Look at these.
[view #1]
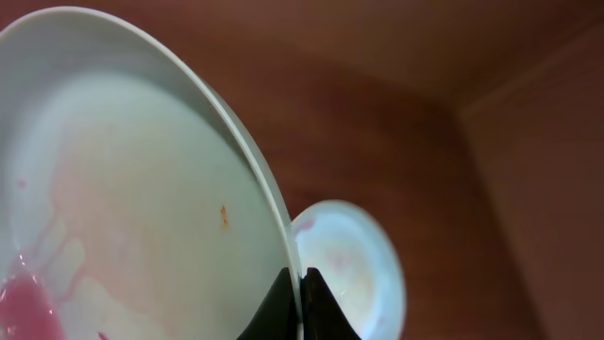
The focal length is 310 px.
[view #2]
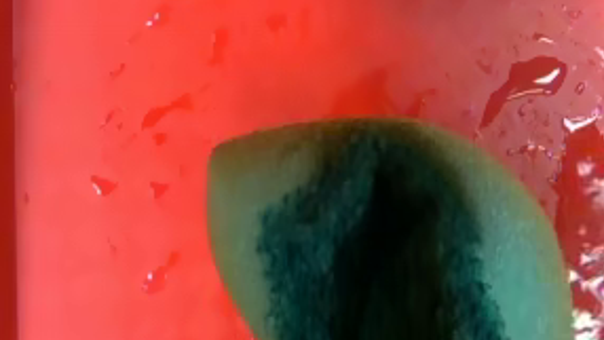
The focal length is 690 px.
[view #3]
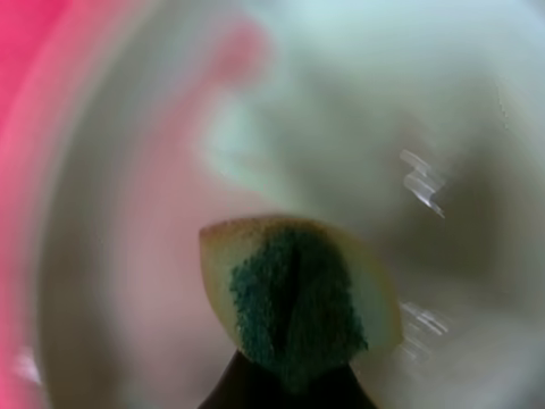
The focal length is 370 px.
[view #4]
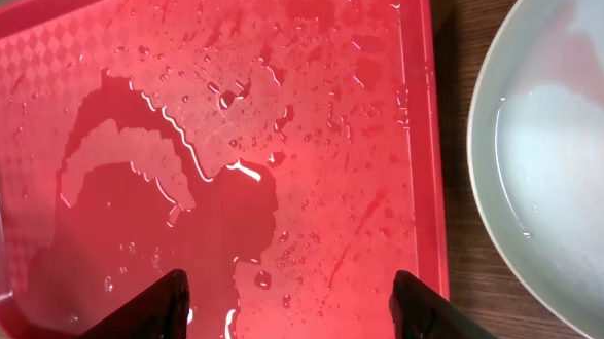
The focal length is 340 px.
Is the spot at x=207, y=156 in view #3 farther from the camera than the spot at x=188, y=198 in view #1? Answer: no
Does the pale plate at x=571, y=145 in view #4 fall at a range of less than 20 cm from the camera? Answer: yes
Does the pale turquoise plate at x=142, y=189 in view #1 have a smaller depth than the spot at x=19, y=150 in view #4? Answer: yes
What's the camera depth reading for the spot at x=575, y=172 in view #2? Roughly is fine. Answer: 27 cm
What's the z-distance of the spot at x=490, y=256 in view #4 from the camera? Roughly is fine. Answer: 17 cm
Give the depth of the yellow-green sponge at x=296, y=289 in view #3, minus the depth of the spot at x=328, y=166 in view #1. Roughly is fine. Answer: -38 cm
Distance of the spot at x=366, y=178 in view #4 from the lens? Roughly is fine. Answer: 19 cm
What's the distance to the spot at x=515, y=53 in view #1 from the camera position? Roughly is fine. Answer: 62 cm
